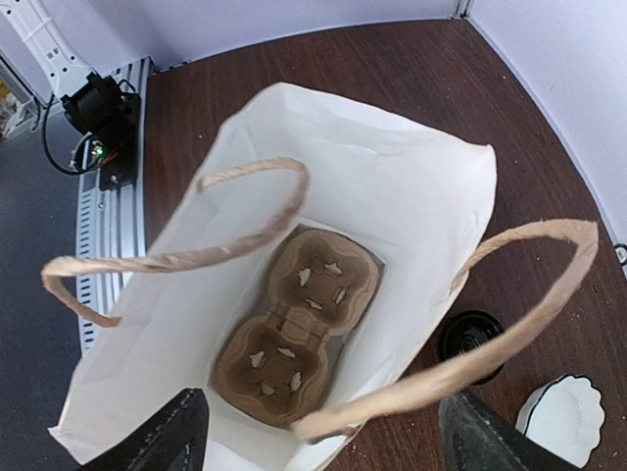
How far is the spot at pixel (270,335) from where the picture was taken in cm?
Around 37.6 centimeters.
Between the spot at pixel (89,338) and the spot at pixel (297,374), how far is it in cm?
Around 29.3 centimeters.
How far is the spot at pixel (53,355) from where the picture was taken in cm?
Around 35.7 centimeters.
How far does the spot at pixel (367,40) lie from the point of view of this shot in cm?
Around 55.9 centimeters.
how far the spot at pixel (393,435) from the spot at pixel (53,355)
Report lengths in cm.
Around 47.9 centimeters.
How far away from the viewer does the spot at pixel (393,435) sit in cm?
Around 32.9 centimeters.
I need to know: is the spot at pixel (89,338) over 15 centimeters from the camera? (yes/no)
Yes.
